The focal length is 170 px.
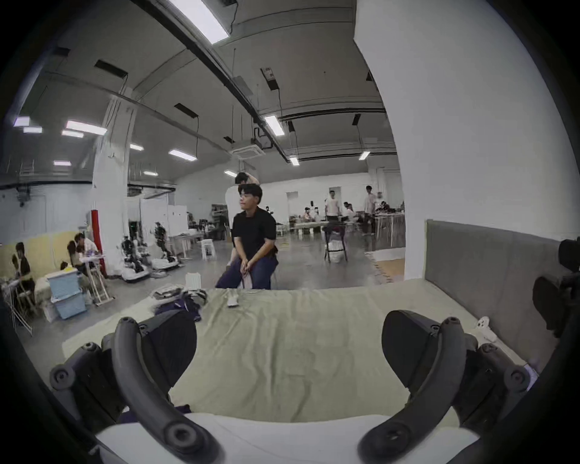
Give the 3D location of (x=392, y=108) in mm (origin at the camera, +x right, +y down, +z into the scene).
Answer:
(899, -1087, 1073)

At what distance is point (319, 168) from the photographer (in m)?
7.974

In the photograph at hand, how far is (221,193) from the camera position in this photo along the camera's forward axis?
27.654 feet

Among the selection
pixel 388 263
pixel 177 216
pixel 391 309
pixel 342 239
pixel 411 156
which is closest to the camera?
pixel 391 309

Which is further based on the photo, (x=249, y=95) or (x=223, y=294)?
(x=249, y=95)

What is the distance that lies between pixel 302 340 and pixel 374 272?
216.8 cm

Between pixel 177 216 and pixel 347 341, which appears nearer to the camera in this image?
pixel 347 341

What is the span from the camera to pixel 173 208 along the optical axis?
192.79 inches

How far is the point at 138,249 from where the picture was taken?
280.1cm

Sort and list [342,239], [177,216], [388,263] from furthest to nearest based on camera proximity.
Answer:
[177,216]
[342,239]
[388,263]

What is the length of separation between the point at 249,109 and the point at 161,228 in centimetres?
355.7

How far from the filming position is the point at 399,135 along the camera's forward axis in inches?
43.96

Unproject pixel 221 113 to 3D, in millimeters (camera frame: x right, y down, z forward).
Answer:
(-2636, -4584, 5237)

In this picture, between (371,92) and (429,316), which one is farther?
(371,92)

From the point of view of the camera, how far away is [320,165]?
313.87 inches

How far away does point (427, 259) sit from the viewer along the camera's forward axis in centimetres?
85.2

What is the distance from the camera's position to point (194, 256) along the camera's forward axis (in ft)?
15.989

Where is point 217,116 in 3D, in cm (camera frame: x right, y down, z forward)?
(-286.7, -456.0, 534.9)

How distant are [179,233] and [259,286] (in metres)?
4.956

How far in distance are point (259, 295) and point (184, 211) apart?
19.159 ft

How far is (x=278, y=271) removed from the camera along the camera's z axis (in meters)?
2.999

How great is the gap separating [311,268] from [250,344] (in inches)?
98.67

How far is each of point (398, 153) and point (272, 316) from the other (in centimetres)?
159.3
